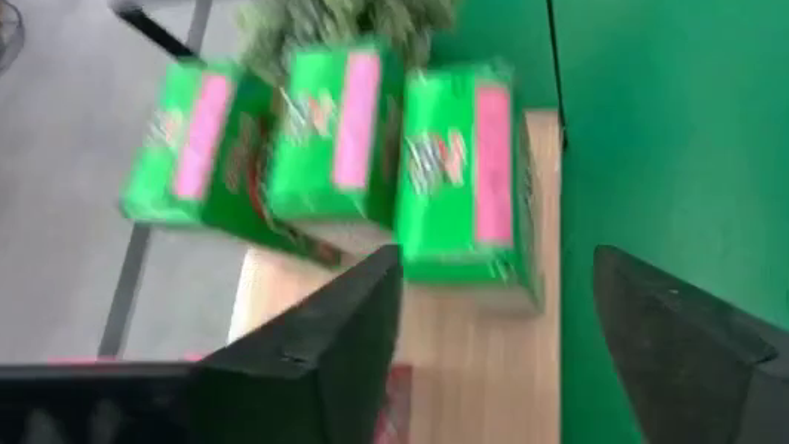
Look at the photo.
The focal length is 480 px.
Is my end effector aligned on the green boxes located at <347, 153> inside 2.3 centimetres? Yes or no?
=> No.
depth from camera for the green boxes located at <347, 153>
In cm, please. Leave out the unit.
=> 17.3
